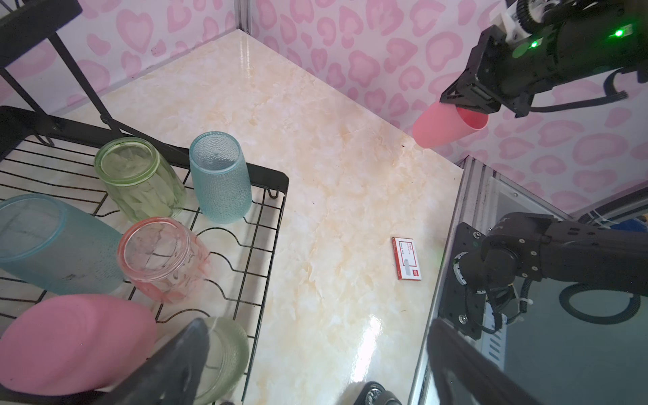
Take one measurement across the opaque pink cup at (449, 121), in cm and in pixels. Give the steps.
Actual size ~ 6.4 cm
Opposite edges: (441, 102), (457, 140)
Apparent size = sqrt((457 - 441)**2 + (140 - 102)**2) = 41 px
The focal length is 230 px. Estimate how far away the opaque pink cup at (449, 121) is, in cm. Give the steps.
Depth = focal length * actual size / apparent size = 230 * 6.4 / 41 = 35.9 cm
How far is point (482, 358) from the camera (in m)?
0.070
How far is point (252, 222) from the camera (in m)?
0.360
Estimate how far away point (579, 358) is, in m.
0.394
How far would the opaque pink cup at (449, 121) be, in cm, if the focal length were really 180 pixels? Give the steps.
Depth = focal length * actual size / apparent size = 180 * 6.4 / 41 = 28.1 cm
